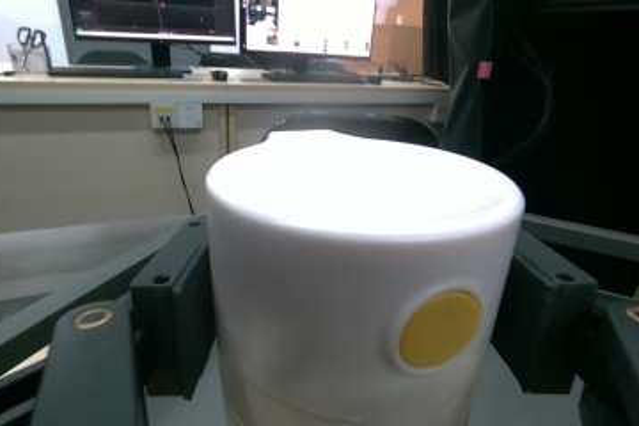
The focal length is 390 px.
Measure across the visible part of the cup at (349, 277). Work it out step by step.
Physical size ≈ 5.3 cm
Opposite edges: (213, 277), (504, 277)
Apparent size = 504 − 213 = 291 px
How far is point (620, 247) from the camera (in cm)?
25.7
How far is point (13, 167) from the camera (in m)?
1.241
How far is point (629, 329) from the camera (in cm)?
6.2
